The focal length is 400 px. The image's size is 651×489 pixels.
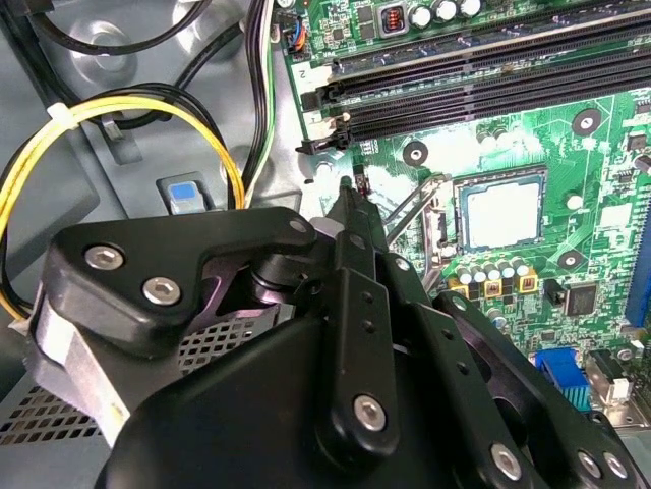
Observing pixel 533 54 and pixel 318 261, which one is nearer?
pixel 318 261

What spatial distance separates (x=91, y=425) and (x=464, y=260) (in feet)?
0.593

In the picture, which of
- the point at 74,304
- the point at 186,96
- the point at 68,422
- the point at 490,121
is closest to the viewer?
the point at 74,304

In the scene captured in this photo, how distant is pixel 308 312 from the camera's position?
0.108 meters

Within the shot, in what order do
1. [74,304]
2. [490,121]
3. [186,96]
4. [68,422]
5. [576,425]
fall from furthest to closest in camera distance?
1. [490,121]
2. [186,96]
3. [68,422]
4. [576,425]
5. [74,304]

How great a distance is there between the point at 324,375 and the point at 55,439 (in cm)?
8.6

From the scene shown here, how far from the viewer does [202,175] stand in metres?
0.211

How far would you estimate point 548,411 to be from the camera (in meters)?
0.092

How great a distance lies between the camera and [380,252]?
13.3 cm

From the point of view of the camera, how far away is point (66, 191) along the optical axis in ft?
0.600

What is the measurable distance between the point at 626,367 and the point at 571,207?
126 millimetres

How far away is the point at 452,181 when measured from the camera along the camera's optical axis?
194 millimetres

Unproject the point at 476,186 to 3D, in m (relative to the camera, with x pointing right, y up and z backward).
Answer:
(0.073, 0.026, -0.192)

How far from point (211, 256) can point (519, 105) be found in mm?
148

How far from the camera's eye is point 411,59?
0.140 metres

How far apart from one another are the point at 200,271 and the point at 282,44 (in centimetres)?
12.0

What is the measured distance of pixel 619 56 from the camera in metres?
0.158

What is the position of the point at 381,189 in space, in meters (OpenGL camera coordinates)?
(0.028, 0.025, -0.199)

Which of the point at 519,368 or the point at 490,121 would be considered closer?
the point at 519,368

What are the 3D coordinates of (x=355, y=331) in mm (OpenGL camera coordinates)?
(6, -18, -81)

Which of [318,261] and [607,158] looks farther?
[607,158]

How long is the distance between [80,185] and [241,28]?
0.352 feet

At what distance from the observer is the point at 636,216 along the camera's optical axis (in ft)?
0.656
